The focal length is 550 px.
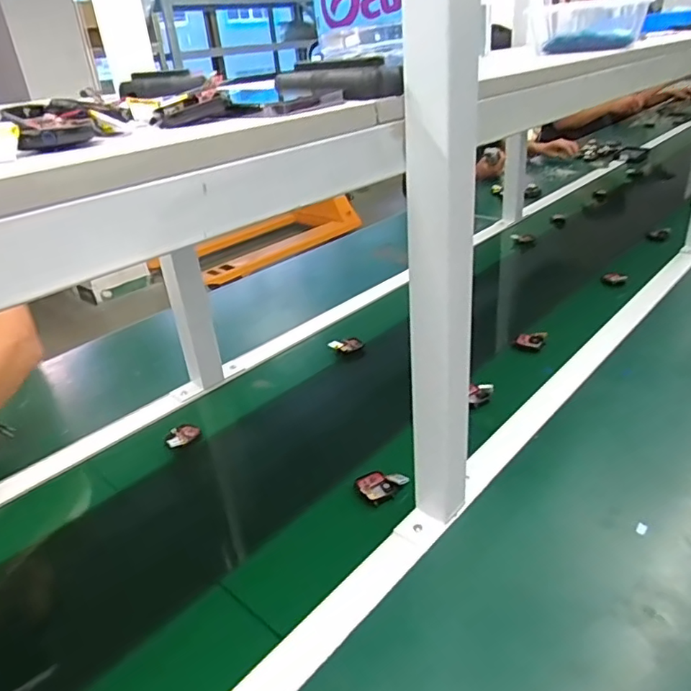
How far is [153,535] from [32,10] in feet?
6.489

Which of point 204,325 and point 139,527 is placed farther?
point 139,527

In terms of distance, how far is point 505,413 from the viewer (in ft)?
2.720

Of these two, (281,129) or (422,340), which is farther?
(422,340)

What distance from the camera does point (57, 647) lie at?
1.115m

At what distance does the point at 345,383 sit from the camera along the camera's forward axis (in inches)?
35.73

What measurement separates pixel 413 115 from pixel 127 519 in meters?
1.118

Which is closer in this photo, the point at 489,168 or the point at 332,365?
the point at 332,365

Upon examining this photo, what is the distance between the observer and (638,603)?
18.88 inches

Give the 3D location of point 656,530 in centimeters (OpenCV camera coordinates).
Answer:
(30.5, 18.1, 53.9)

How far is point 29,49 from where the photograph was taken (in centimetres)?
210.6

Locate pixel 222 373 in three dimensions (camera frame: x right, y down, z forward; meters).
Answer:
(-0.190, 0.044, 0.848)

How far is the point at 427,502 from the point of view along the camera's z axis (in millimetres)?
571

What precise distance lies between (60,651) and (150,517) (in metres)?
0.297

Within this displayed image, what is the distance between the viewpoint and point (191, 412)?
2.885 feet

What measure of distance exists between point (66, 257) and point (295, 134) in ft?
0.535

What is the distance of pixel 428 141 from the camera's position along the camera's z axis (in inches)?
15.95

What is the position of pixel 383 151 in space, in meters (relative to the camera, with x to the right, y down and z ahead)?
(0.028, -0.143, 0.407)

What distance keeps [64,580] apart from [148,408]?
1.922 ft

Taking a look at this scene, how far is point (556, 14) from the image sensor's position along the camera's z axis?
0.978 metres

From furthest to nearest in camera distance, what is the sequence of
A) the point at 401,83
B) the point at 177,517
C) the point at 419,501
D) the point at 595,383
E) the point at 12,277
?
the point at 177,517 > the point at 595,383 > the point at 419,501 > the point at 401,83 > the point at 12,277

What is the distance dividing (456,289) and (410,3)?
0.211 m

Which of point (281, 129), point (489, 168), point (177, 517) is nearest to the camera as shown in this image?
point (281, 129)
